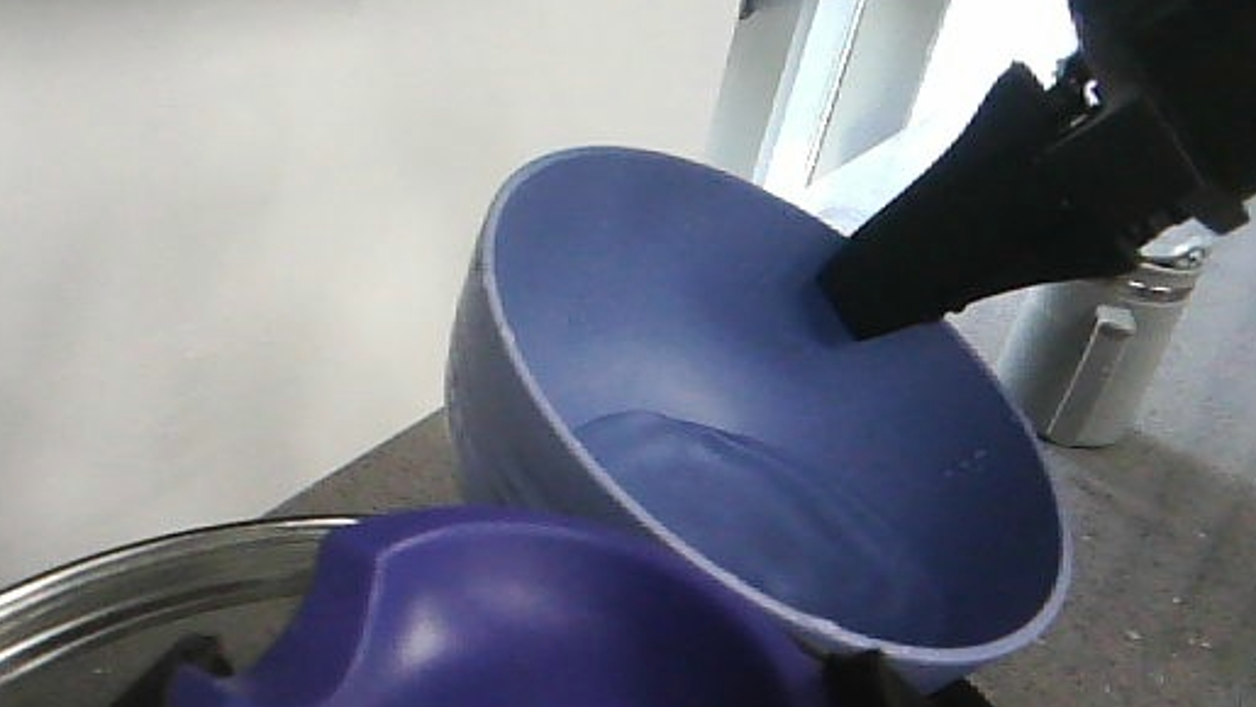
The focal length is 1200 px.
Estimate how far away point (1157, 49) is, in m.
0.256
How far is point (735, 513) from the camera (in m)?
0.311
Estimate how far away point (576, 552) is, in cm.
11.6
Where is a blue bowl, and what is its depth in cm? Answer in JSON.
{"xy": [657, 371], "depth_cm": 32.4}
